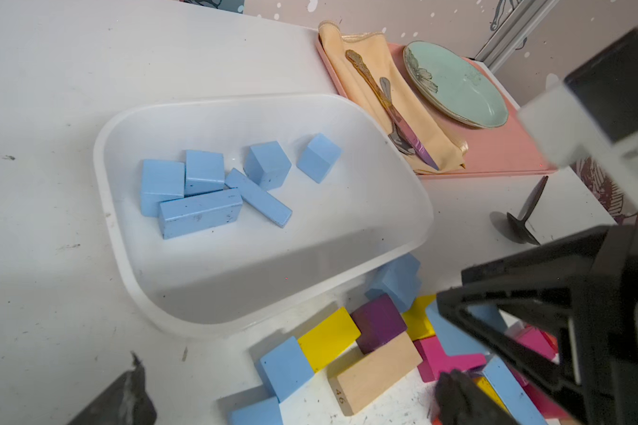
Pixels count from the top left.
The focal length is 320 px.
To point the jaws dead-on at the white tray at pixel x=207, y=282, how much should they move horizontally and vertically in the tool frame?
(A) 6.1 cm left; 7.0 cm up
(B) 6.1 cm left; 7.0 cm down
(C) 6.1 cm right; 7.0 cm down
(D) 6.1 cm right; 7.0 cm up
(B)
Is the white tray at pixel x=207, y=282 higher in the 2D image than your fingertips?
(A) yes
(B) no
(A)
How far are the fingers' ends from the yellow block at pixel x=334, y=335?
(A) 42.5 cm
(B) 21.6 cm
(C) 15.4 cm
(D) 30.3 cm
(C)
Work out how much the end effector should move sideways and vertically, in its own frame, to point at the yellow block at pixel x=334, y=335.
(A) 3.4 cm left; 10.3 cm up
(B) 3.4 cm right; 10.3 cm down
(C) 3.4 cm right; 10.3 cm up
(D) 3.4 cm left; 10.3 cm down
(B)
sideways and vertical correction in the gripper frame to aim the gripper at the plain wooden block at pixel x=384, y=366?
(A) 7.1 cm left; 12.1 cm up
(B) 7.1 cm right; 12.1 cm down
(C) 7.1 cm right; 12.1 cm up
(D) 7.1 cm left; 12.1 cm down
(B)
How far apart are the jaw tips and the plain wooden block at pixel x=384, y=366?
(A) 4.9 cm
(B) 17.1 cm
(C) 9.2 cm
(B)
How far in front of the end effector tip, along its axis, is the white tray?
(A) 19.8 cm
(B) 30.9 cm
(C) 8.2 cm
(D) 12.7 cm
(D)
